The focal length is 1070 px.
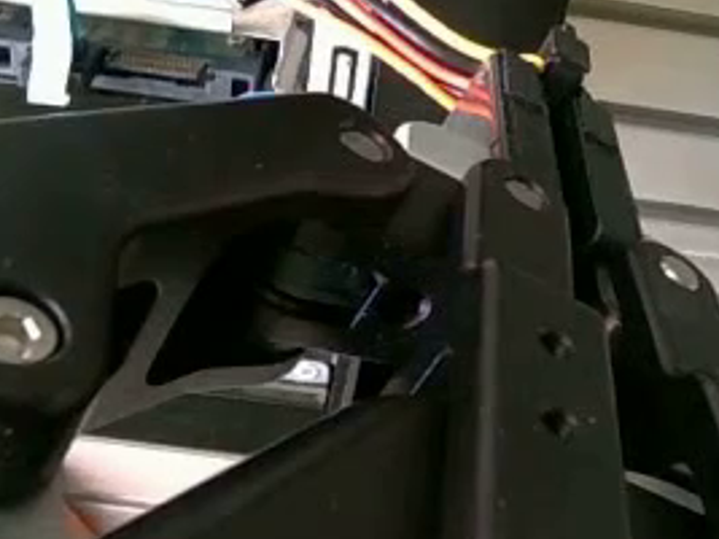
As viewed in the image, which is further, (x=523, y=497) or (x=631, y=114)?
(x=631, y=114)

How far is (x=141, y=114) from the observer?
10.3cm

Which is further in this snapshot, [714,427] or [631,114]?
[631,114]

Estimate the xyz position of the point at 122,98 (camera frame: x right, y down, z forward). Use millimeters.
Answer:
(-53, -39, 241)

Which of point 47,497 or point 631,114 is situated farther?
point 631,114

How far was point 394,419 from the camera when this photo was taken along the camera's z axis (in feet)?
0.289

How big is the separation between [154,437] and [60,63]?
0.096 metres

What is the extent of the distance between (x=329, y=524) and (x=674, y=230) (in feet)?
1.245

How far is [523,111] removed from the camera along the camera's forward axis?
0.147 m

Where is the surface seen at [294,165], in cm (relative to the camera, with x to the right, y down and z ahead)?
(-0.6, -1.1, 11.0)

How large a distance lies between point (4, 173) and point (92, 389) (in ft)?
0.073

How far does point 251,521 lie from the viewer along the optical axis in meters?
0.074

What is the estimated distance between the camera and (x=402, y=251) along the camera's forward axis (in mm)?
119

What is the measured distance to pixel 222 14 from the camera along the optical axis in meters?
0.237

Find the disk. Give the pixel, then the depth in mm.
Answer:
(20, 1), 237 mm

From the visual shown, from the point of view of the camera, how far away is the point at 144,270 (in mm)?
94

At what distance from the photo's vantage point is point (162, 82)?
0.240m

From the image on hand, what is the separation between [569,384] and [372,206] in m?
0.034
